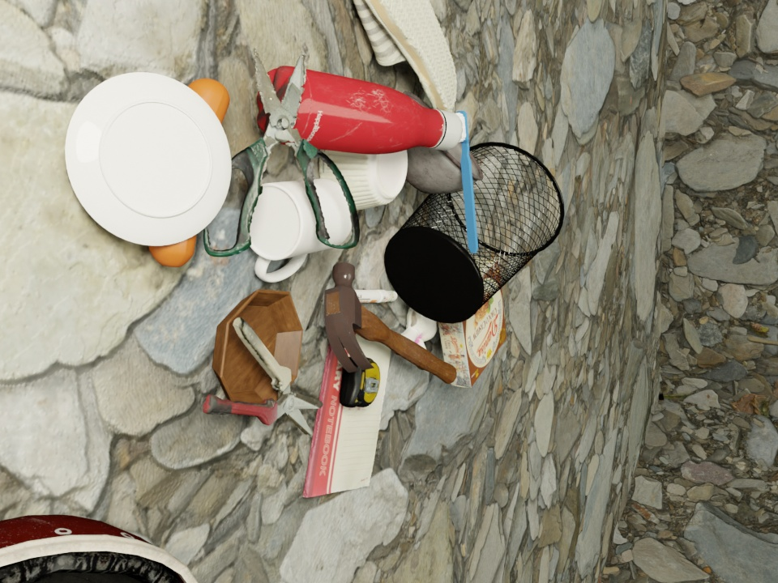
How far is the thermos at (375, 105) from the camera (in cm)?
76.7
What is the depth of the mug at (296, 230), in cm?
75.0
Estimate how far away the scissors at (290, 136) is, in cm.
67.2
